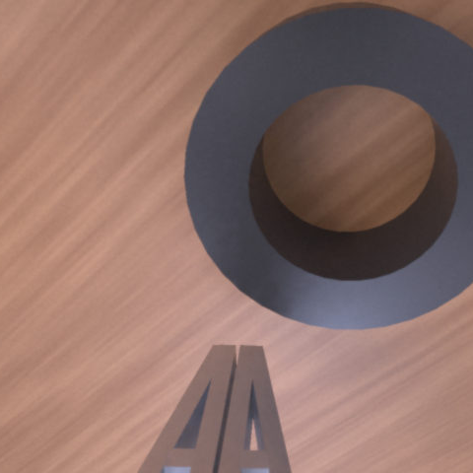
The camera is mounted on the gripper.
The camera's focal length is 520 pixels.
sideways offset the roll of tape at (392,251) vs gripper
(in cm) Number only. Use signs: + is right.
+2.8
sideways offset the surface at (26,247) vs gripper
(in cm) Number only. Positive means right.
-4.6
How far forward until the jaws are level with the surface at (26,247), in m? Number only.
0.018
